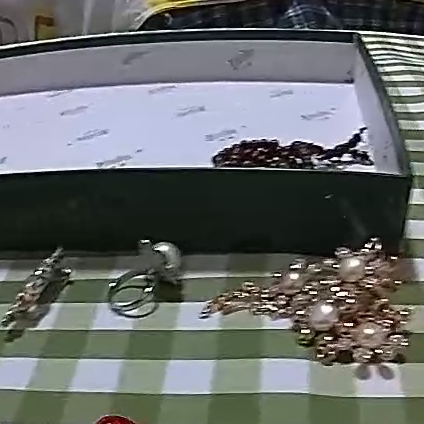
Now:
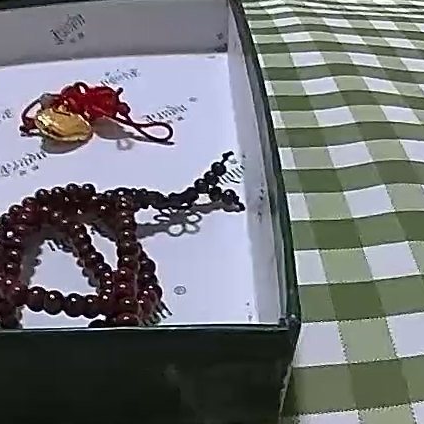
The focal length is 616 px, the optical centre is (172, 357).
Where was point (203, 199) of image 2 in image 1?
[347, 157]
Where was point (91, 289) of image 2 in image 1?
hidden
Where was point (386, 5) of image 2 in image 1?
out of view
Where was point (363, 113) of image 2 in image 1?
out of view
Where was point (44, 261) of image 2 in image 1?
hidden
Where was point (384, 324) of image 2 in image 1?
out of view
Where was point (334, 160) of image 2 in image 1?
out of view
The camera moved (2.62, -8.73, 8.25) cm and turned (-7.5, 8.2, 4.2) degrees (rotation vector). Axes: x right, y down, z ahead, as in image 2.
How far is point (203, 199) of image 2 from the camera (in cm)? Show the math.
Match in image 1: (347, 157)
Lens distortion: too large to triangulate
Depth by eye ≈ 19.1 cm
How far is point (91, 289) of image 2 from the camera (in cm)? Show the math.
Match in image 1: hidden, so can't triangulate
Depth by eye ≈ 16.9 cm
